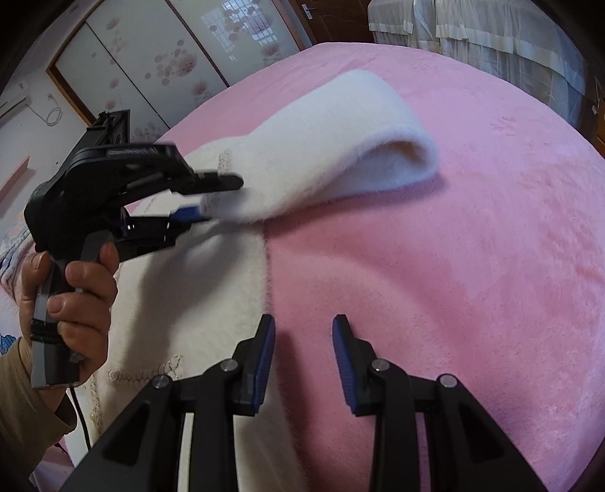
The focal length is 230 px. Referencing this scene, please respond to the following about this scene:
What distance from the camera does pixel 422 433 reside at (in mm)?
71

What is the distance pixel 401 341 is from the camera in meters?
0.10

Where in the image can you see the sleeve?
(340,151)

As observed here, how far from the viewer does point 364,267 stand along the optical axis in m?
0.13

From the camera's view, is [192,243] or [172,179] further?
[192,243]

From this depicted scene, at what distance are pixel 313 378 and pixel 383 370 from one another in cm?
4.6

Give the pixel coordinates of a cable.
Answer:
[81,416]

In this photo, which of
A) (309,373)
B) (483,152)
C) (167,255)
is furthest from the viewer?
(167,255)

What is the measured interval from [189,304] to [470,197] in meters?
0.22

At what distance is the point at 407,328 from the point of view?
0.10 meters

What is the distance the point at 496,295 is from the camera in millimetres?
88

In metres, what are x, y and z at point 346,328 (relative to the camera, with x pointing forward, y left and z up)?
(0.101, -0.020, -0.031)

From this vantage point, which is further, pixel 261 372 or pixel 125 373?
pixel 125 373

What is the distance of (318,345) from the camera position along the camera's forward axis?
0.12 m

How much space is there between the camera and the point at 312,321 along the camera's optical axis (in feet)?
0.42

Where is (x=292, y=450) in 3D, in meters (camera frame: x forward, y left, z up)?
(0.085, 0.005, -0.093)

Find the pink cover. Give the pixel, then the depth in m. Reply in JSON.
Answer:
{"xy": [453, 246], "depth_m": 0.112}

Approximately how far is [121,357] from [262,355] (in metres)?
0.20

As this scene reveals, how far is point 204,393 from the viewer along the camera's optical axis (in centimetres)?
6.2

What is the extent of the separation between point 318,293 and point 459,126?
20.2cm
